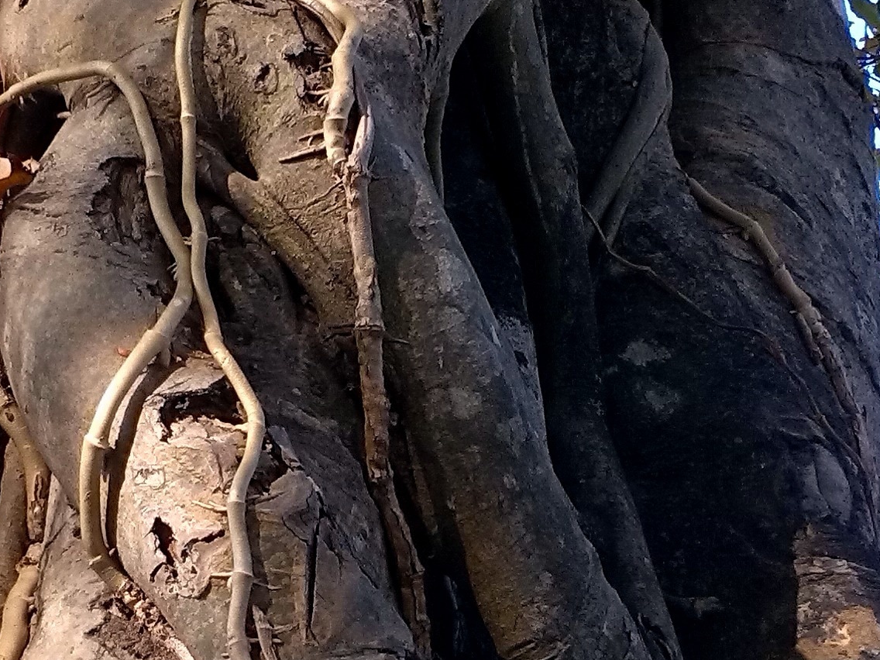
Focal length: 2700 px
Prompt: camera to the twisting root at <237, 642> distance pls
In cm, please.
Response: Somewhere near 240 centimetres.

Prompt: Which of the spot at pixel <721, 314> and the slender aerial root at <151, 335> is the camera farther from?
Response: The spot at pixel <721, 314> lies farther out.

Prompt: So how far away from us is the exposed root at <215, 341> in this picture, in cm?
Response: I'd estimate 261 centimetres.

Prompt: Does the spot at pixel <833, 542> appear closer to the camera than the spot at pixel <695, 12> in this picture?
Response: Yes.

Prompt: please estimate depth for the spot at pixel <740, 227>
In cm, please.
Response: Roughly 344 centimetres from the viewpoint.

